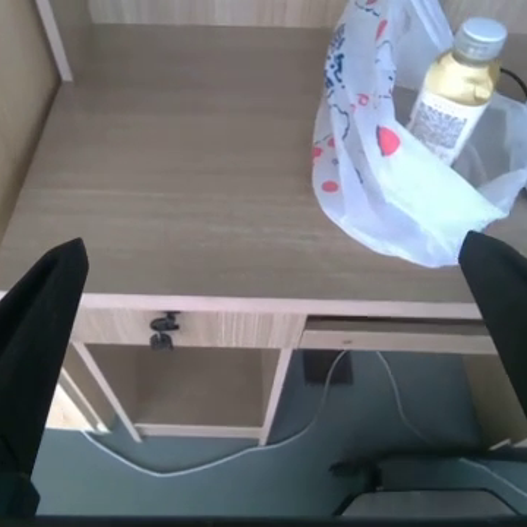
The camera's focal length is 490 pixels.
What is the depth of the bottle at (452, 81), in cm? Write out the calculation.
Real size ~ 5.9 cm
Edge pixels: (430, 69), (488, 101)
Apparent size = sqrt((488 - 430)**2 + (101 - 69)**2) = 66 px
Depth = focal length * real size / apparent size = 490 * 5.9 / 66 = 43.8 cm
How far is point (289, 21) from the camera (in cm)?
71.2
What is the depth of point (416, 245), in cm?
45.4
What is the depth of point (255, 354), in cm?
108.4
